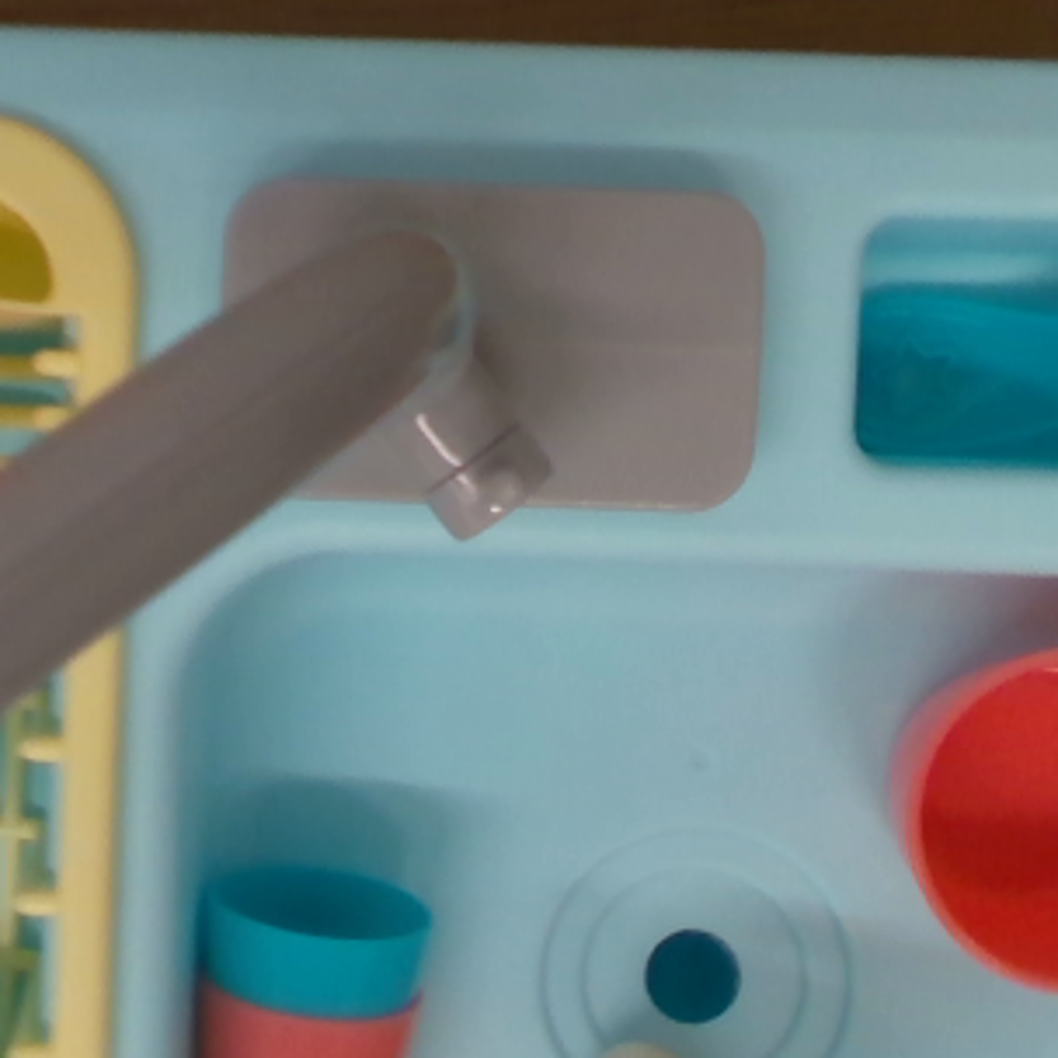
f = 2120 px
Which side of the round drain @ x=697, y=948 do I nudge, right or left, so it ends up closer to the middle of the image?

Right

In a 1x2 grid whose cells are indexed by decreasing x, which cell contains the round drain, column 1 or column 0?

Column 0

